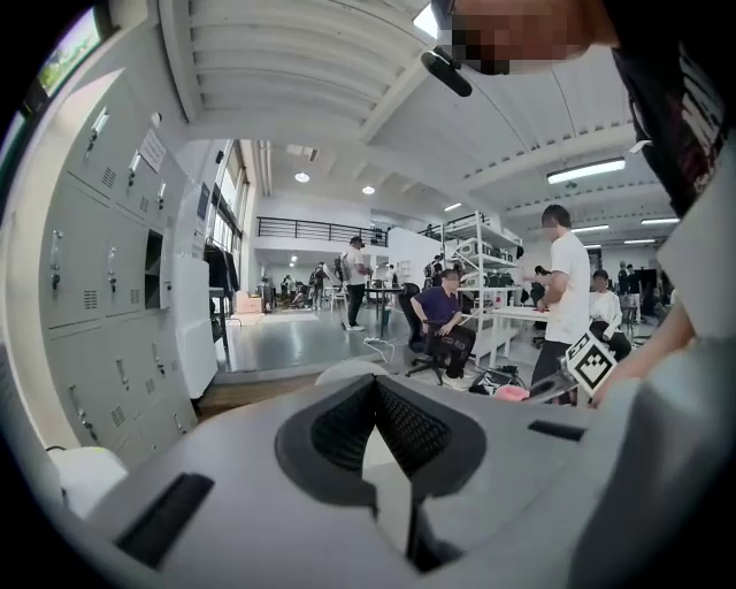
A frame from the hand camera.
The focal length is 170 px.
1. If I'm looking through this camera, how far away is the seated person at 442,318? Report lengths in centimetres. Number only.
176.3
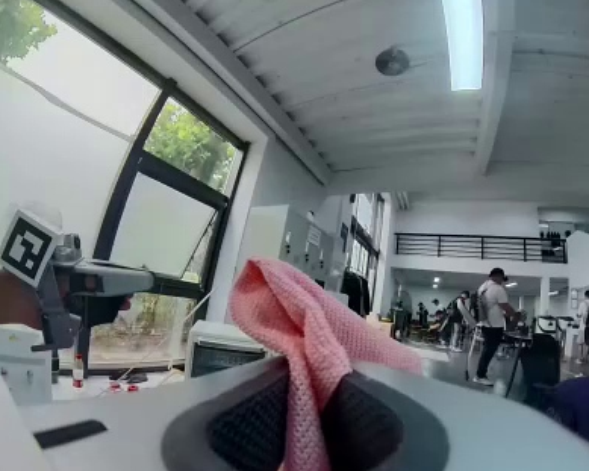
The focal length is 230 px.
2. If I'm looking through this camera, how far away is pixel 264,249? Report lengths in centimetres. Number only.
169.7
